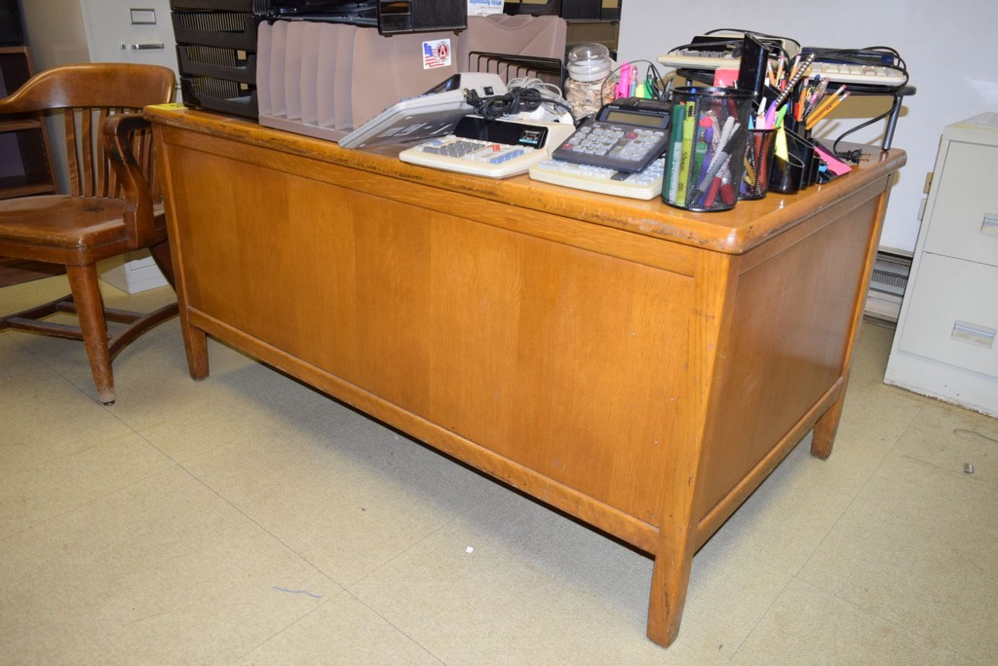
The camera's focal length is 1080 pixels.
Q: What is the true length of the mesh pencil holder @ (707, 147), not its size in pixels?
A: 0.18 m.
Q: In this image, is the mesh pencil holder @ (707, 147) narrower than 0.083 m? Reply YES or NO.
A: NO.
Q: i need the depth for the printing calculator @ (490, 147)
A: 1.83 m.
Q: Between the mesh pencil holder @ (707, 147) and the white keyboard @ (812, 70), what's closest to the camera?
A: The mesh pencil holder.
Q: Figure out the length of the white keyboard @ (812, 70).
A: 0.42 m.
